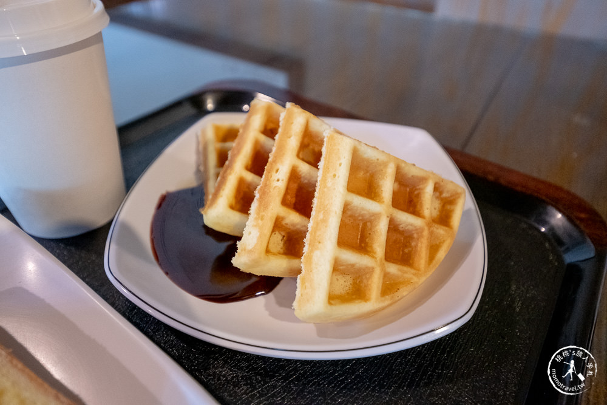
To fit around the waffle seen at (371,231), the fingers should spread 90 mm.
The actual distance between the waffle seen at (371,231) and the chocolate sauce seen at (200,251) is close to 95 mm.
